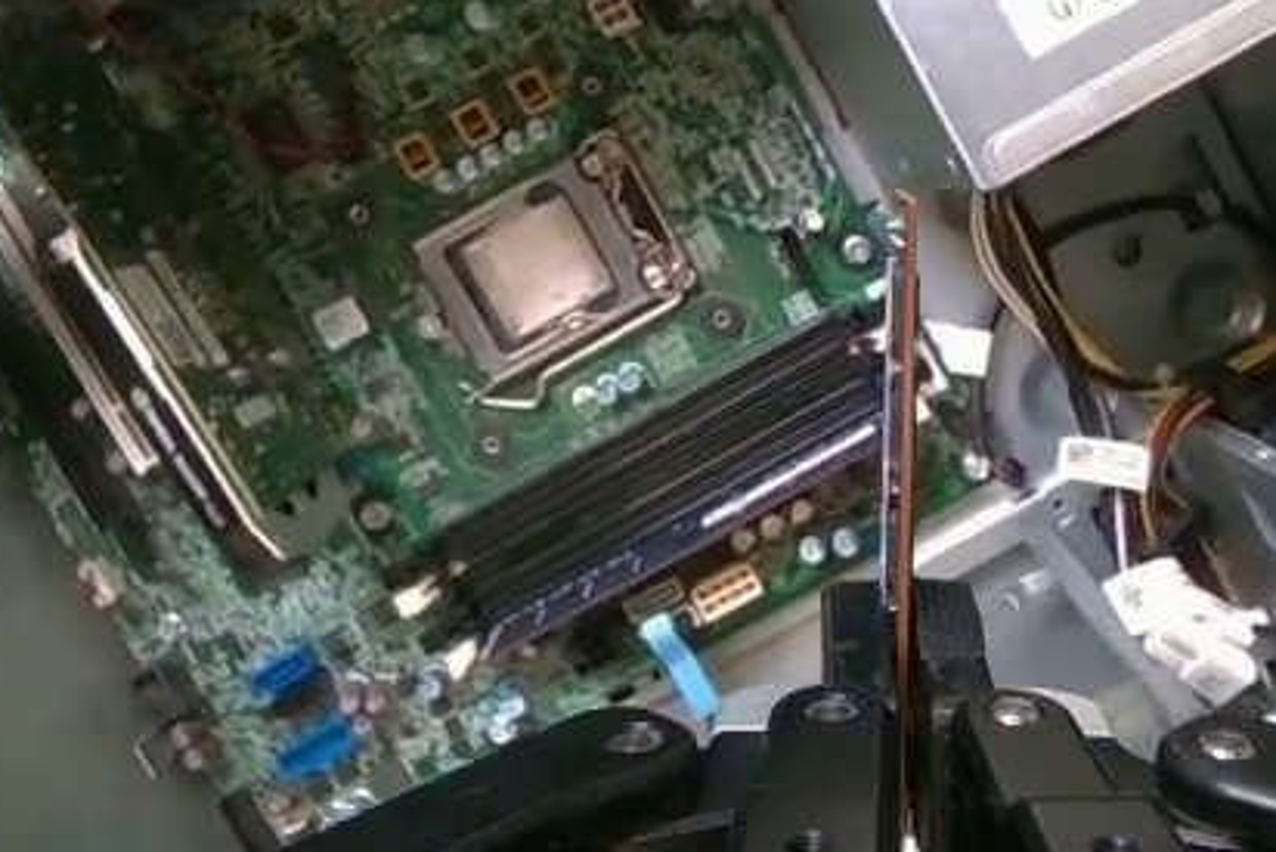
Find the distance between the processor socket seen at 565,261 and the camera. I'd say 34.3 cm.
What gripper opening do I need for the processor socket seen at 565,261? Close to 6.7 cm.
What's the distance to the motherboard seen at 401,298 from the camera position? Around 34.7 cm.
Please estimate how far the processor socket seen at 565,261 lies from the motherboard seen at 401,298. roughly 4.9 cm
